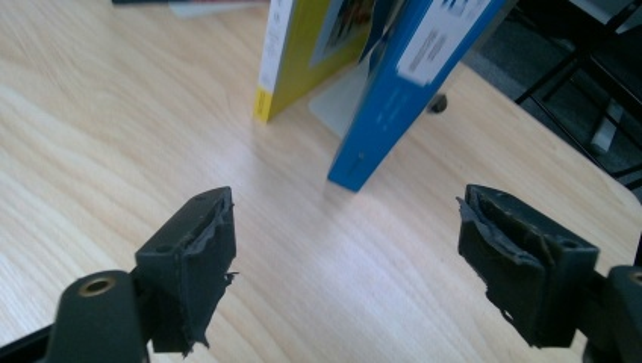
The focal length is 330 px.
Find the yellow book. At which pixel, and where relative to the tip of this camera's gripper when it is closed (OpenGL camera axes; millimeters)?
[303,52], offset (-21, 102, -123)

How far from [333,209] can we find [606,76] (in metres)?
1.102

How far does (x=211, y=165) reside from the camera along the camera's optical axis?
248 mm

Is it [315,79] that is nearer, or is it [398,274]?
[398,274]

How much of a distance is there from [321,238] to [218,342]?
0.095 meters

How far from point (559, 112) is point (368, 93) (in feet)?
5.438

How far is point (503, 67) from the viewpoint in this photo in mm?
1513

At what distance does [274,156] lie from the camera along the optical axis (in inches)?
10.41

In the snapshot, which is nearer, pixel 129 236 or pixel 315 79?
pixel 129 236

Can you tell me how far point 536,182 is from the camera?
1.057 ft

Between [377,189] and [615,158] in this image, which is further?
[615,158]

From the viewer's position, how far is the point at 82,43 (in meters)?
0.270

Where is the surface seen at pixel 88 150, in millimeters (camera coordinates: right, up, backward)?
(-163, 23, -231)

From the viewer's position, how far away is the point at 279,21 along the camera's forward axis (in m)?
0.192

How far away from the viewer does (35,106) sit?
0.237m

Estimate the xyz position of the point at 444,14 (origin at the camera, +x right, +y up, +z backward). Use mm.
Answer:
(51, 68, -132)

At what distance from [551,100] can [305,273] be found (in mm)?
1696

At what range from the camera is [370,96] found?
18.2cm
